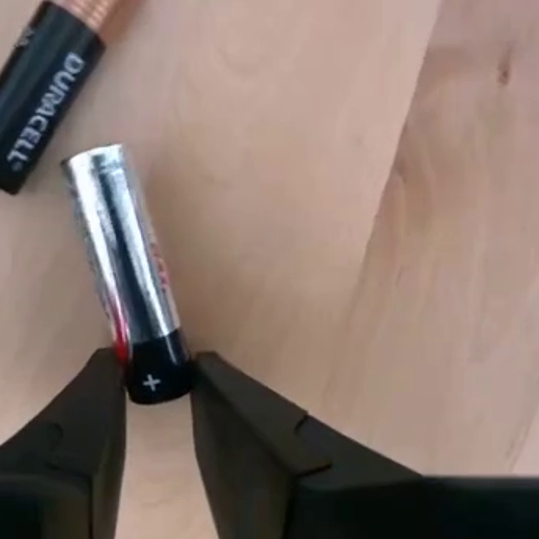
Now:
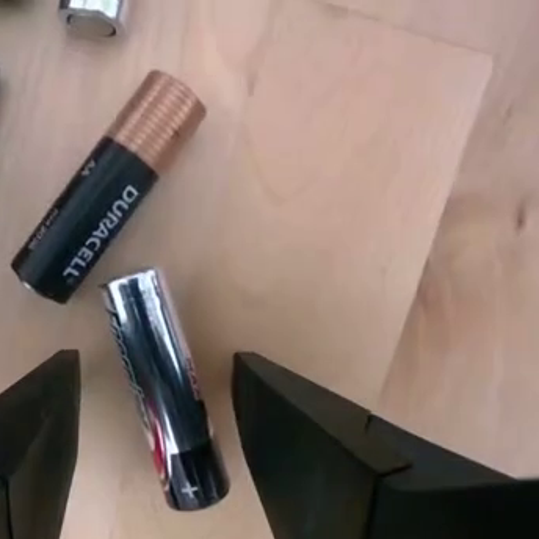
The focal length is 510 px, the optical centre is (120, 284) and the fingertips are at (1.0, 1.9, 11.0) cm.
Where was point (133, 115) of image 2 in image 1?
out of view
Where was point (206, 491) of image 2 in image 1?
[167, 384]
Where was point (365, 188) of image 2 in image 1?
[336, 47]
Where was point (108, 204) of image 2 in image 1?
[51, 76]
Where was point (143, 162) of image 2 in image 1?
[87, 26]
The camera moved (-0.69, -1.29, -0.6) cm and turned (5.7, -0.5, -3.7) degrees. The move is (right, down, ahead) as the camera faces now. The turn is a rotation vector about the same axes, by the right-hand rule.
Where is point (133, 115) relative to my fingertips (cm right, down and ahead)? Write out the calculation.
Same point in image 1: out of view, so can't triangulate
Estimated depth ~ 10.1 cm
Right of the camera = (x - centre x) * depth / focal length = (133 - 120) * 10.1 / 510 = 0.3 cm
Down from the camera = (y - centre y) * depth / focal length = (115 - 284) * 10.1 / 510 = -3.3 cm
Offset = (right, down, depth) - fingertips = (0.3, -3.3, 10.1) - (1.0, 1.9, 11.0) = (-0.7, -5.2, -0.9) cm
Would the fingertips close on that exact spot? no
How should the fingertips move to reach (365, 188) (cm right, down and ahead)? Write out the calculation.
Same point in image 1: (336, 47)
Lens distortion: small
Corrected for the turn = (336, 47) rotated by (-5.7, 0.5, 3.7) degrees = (346, 119)
Disparity in y = 119 - 188 = -69 px
Pixels from centre = 119 - 284 = -165 px
Depth = (focal length * move down - pixels from centre * move ahead) / disparity = (510 * (-1.29) - (-165) * (-0.6)) / (-69) = (-657.9 - 99) / (-69) = -756.9 / (-69) = 11.0 cm
Right of the camera = (x - centre x) * depth / focal length = (365 - 120) * 11.0 / 510 = 5.3 cm
Down from the camera = (y - centre y) * depth / focal length = (188 - 284) * 11.0 / 510 = -2.1 cm
Offset = (right, down, depth) - fingertips = (5.3, -2.1, 11.0) - (1.0, 1.9, 11.0) = (4.3, -4.0, 0.0) cm
Would the fingertips close on that exact spot? no
